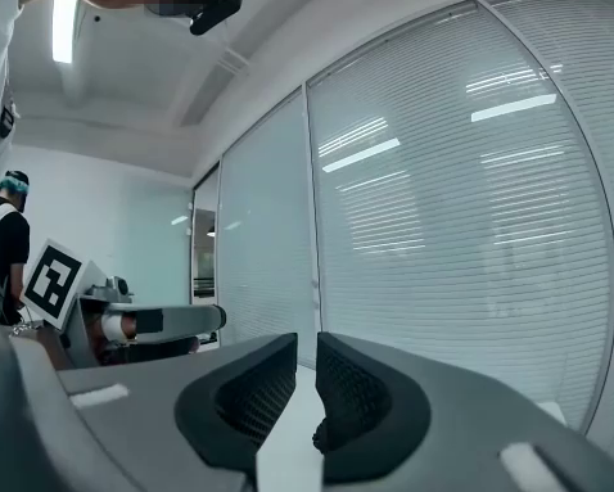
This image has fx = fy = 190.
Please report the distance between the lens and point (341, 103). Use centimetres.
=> Approx. 90.2 centimetres.
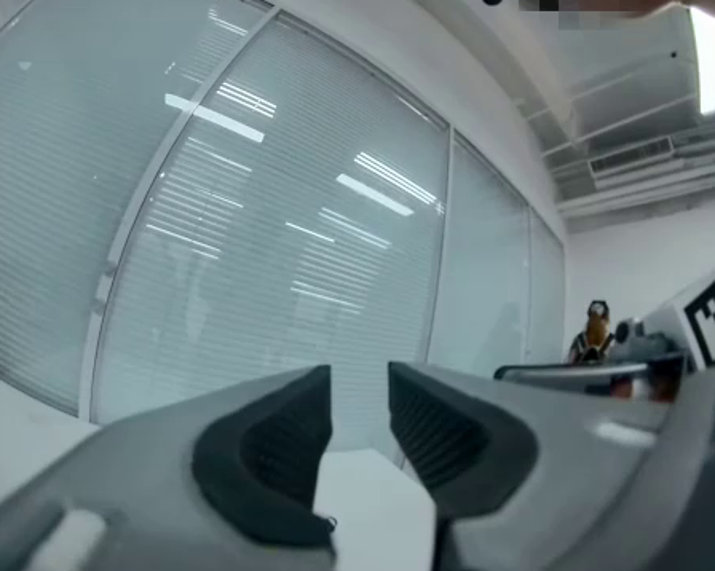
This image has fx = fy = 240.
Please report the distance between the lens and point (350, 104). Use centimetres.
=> Approx. 89.0 centimetres.
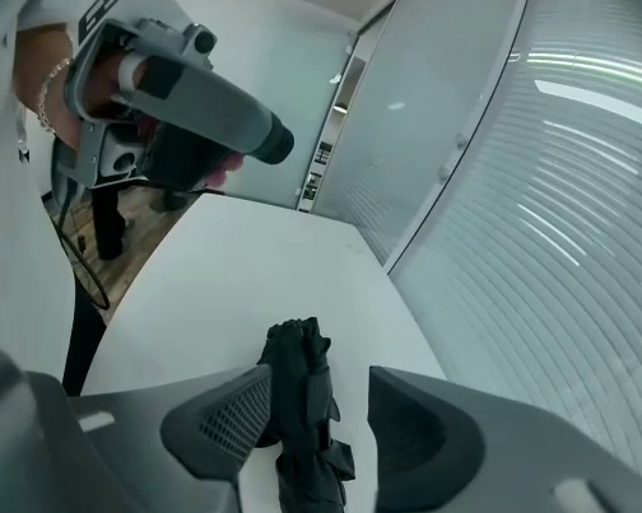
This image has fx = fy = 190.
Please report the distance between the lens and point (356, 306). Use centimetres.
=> Approx. 40.2 centimetres.
